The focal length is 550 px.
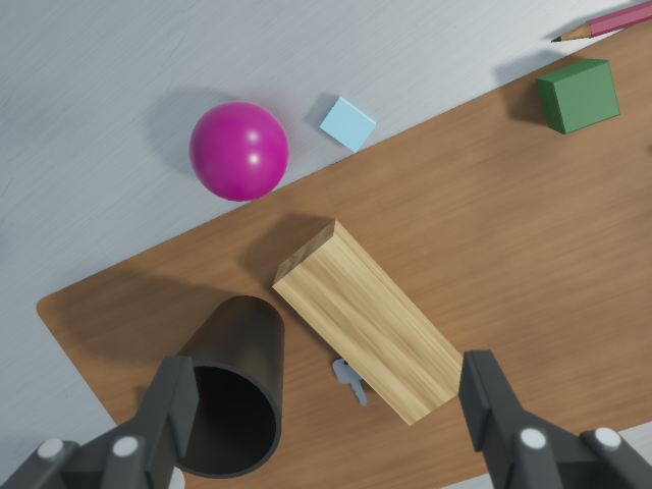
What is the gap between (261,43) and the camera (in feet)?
1.050

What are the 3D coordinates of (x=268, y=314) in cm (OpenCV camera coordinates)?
(-3.8, 4.6, 36.0)

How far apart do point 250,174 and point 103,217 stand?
13.0 cm

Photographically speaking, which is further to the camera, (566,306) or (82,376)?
(82,376)

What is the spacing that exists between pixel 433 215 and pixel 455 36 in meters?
0.106

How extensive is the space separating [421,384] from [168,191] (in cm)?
20.5

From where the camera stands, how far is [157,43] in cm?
32.3

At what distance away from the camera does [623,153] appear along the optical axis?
0.328m

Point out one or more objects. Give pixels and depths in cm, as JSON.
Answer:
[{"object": "block", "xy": [347, 124], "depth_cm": 32.0}, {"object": "cube", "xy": [578, 96], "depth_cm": 29.0}, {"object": "ball", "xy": [238, 151], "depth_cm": 28.6}, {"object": "cup", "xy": [228, 397], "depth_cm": 35.6}, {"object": "key", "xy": [349, 377], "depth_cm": 38.9}, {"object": "pencil", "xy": [609, 22], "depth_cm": 29.6}]

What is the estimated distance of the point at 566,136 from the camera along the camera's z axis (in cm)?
32.7

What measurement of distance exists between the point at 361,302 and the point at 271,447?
98 mm

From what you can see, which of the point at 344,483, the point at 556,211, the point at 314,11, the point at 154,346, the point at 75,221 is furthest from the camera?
the point at 344,483

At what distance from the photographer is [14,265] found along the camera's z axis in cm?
38.0

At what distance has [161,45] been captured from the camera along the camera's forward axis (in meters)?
0.324

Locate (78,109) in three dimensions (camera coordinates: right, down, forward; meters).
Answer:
(-0.153, -0.083, 0.340)

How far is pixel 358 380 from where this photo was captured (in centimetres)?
39.0

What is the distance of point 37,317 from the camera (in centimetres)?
39.3

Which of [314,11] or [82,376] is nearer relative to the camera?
[314,11]
